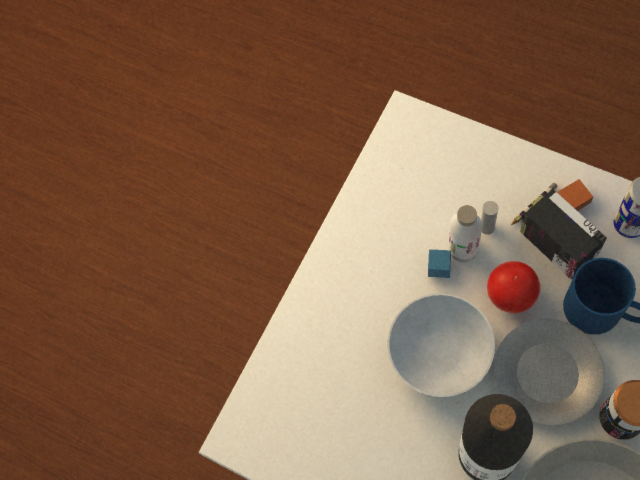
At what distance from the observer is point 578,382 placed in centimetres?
140.9

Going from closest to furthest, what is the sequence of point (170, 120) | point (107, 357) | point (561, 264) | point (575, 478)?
point (575, 478)
point (561, 264)
point (107, 357)
point (170, 120)

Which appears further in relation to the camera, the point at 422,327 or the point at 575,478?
the point at 422,327

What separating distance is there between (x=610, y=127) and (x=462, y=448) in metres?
1.425

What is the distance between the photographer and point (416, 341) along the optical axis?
146.0 centimetres

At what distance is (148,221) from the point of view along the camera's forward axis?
2.479m

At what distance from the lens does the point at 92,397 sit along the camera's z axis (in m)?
2.313

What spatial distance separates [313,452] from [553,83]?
1.476 m

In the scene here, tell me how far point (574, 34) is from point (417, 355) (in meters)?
1.448

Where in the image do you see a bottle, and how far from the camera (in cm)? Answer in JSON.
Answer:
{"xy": [494, 437], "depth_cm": 112.8}

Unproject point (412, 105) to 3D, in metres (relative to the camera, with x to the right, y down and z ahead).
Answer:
(0.166, -0.241, 1.625)

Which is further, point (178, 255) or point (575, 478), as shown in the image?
point (178, 255)

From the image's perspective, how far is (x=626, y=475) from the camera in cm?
135.1

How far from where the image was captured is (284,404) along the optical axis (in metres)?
1.451

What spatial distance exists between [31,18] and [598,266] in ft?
6.671

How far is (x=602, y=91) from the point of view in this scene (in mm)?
2474

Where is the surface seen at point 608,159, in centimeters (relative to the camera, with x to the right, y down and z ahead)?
(76.3, -21.3, 239.9)

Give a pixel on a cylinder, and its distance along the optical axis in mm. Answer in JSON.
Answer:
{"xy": [489, 217], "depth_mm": 1451}

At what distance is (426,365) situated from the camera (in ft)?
4.741
